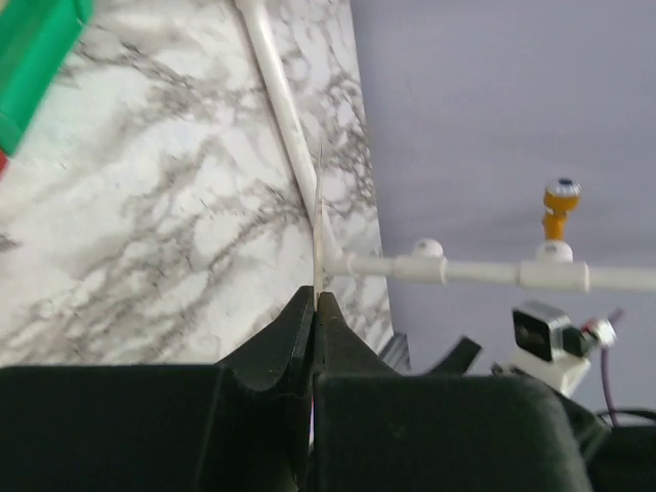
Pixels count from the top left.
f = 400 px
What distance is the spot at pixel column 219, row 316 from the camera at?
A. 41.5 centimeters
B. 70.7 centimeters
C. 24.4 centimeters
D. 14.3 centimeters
A.
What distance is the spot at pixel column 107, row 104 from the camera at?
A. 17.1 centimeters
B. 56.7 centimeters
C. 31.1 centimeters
C.
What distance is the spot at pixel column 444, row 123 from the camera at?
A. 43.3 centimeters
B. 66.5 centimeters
B.
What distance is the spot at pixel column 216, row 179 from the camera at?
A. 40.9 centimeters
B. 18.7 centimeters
A.
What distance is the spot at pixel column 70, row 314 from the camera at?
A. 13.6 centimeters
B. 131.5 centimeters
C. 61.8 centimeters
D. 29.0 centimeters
D.
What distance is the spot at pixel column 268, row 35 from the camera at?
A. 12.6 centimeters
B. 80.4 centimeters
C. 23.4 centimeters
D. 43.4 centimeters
D.
